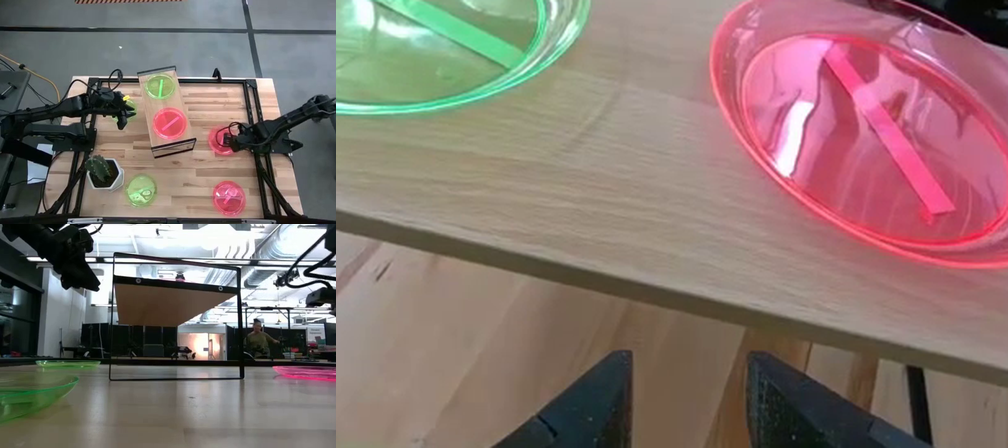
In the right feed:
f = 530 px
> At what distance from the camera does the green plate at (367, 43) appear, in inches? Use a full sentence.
The z-distance from the camera to the green plate at (367, 43) is 7.7 inches.
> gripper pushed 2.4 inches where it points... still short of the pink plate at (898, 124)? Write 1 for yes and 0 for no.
1
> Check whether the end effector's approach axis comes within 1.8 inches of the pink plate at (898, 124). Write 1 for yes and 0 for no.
0
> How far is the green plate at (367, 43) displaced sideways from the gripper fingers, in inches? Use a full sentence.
The horizontal offset in the image from the tool tip to the green plate at (367, 43) is 4.5 inches left.
